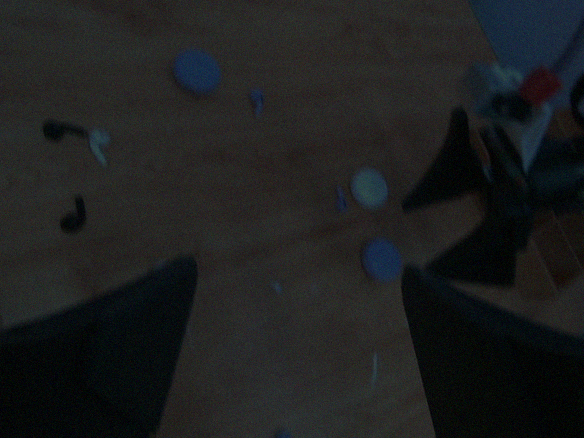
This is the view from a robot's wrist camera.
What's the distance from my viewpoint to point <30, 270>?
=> Looks like 27.3cm.
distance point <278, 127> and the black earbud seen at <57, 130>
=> Around 22.1cm, point to point.
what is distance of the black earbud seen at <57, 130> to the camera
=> The black earbud seen at <57, 130> sits about 30.6cm away.
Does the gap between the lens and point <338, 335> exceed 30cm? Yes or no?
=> yes
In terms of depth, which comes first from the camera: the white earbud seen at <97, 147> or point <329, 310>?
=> The white earbud seen at <97, 147> is closer to the camera.
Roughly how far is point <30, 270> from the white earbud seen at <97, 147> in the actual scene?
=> Somewhere around 11.7cm.
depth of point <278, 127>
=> That's 42.1cm.
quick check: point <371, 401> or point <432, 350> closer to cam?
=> Going with point <432, 350>.
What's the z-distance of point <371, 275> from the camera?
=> Somewhere near 40.0cm.
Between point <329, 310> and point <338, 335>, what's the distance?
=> Around 2.6cm.
